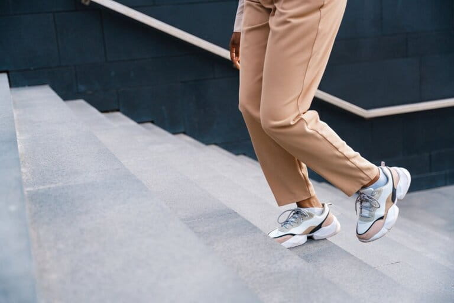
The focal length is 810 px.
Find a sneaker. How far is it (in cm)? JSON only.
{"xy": [381, 204], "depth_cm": 256.8}
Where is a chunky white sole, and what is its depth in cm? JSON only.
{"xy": [394, 208], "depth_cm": 260.8}
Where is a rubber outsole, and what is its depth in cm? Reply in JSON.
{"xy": [314, 235], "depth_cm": 267.5}
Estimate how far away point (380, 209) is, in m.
2.572
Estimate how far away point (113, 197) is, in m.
2.233
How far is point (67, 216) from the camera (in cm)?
213.1
